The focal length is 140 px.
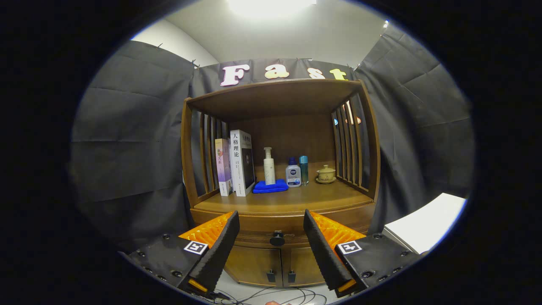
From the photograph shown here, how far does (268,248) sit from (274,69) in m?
1.75

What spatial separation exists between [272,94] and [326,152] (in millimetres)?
410

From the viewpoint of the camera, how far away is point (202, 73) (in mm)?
1094

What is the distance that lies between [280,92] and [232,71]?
1288 mm

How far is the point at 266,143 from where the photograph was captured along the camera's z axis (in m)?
0.68

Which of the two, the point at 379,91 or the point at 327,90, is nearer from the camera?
the point at 327,90

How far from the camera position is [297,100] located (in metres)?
0.46

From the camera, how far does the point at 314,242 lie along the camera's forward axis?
9.3 cm

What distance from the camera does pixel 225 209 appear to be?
13.85 inches

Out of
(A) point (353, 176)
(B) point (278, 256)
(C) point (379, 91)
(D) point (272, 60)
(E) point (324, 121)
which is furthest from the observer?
(D) point (272, 60)

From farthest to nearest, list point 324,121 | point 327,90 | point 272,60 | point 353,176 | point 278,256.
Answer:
1. point 272,60
2. point 324,121
3. point 353,176
4. point 327,90
5. point 278,256

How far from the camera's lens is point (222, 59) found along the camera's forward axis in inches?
80.53

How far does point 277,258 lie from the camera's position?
0.29 meters

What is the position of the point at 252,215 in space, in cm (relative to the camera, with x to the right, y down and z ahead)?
(-5.7, 17.0, 32.8)

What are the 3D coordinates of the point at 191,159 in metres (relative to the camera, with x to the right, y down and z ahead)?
(-0.256, 0.005, 0.374)

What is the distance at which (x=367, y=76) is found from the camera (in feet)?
3.41

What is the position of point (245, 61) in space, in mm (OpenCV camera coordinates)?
(-359, -1369, 1284)

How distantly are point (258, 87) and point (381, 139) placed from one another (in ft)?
3.41

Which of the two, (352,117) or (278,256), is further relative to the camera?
(352,117)

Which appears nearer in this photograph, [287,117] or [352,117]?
[352,117]

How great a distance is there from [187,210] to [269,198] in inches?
28.83

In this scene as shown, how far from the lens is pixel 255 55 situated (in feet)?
6.03

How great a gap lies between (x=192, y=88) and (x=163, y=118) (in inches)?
20.01
